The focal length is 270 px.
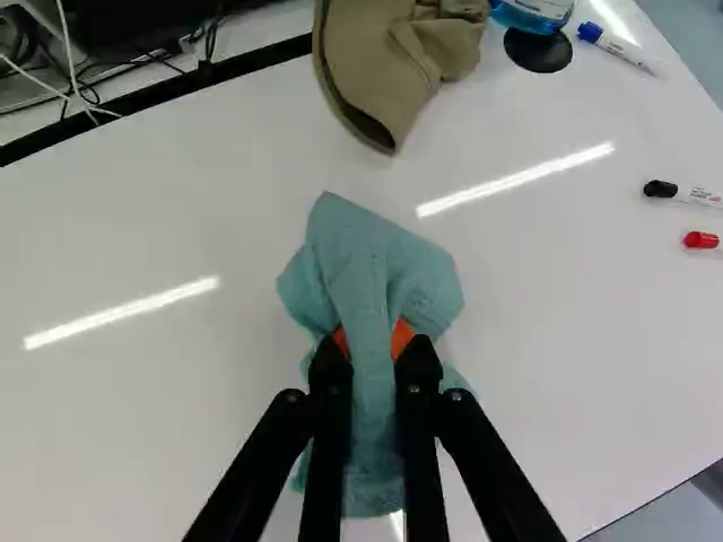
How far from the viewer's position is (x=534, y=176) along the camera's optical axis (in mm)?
306

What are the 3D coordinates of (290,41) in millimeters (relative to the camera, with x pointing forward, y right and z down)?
(343, -105, -312)

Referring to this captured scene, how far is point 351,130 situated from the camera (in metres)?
0.319

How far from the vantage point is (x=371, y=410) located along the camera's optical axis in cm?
10.5

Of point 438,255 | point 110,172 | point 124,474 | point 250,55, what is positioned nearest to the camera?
point 438,255

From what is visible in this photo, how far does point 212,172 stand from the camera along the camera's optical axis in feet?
1.016

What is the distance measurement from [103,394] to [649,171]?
0.639 metres

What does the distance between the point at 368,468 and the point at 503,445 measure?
0.172ft

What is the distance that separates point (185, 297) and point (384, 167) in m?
0.258

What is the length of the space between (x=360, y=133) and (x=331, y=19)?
6.31 inches

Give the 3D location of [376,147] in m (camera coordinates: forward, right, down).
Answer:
(0.315, 0.006, -0.158)

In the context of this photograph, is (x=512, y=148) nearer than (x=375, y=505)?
No

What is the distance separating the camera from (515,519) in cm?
7.9

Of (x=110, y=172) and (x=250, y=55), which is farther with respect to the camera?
(x=250, y=55)

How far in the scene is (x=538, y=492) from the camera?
24.2cm

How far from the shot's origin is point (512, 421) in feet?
0.833

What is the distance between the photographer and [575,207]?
0.297 metres

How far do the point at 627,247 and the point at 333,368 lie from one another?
349 mm

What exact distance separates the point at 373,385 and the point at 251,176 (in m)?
0.294

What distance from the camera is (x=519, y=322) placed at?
0.273 m

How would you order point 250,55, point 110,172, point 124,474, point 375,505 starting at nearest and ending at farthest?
point 375,505, point 124,474, point 110,172, point 250,55

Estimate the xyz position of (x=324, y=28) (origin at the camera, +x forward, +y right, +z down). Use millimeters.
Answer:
(335, -60, -321)

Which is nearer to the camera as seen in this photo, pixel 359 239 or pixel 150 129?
pixel 359 239
